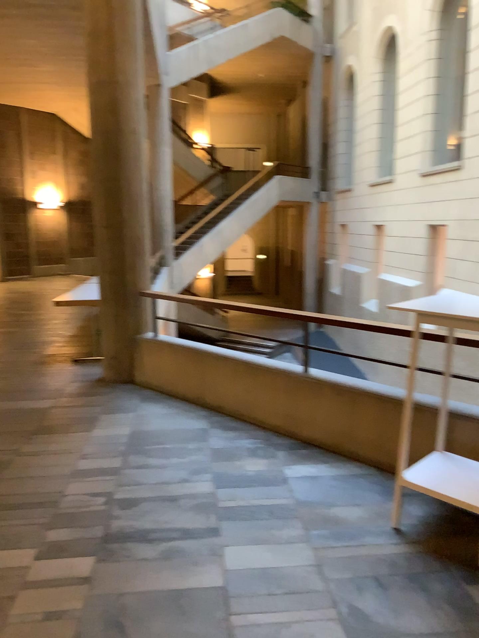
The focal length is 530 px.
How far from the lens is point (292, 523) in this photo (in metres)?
2.79

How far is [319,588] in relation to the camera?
230 cm

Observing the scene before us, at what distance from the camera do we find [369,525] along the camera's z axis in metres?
2.77

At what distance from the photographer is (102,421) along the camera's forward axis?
4211mm

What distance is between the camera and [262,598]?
2.23 metres

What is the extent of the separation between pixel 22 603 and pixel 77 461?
132 centimetres

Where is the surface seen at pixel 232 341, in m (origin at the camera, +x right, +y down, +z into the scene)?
(-0.06, 0.26, 4.62)

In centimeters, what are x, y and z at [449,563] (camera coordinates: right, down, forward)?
(98, 117, 247)

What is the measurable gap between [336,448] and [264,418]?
64 cm

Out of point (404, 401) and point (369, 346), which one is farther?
point (369, 346)

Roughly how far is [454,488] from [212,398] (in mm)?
2241

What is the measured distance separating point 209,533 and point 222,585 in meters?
0.40

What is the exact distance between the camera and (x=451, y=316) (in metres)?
2.42

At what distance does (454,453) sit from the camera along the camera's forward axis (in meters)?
3.06

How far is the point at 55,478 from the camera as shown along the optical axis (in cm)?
328

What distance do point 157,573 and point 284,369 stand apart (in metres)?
1.82

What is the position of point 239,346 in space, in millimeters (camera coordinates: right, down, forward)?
(9, 293, 4508)

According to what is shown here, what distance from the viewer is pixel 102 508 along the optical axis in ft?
9.62

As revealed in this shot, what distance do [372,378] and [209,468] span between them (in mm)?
1215
